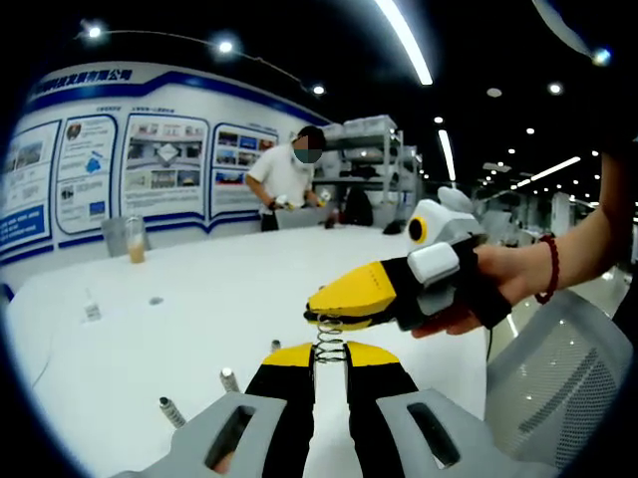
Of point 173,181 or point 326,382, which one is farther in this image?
point 173,181

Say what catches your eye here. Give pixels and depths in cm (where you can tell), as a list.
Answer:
- person [285, 179]: 150.1 cm
- grey mesh chair [559, 367]

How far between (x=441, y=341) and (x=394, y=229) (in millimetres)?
1268

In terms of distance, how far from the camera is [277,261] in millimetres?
728

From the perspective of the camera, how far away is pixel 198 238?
2025 millimetres

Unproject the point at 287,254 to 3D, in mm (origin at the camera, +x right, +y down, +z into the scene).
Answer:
(-145, 40, 828)

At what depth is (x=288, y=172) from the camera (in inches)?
58.92

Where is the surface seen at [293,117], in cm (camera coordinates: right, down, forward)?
(-46.1, -190.6, 273.4)

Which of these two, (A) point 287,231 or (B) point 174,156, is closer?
(A) point 287,231

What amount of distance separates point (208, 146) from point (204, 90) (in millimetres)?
706

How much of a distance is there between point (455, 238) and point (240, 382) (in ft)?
0.93

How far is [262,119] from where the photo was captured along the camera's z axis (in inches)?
91.52

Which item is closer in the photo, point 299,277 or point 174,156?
point 299,277

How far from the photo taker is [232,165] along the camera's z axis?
7.134ft

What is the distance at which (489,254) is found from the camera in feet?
0.47

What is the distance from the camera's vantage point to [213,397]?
17.2 cm

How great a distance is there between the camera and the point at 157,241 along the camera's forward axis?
5.314 ft

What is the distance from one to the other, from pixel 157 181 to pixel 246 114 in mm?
1351
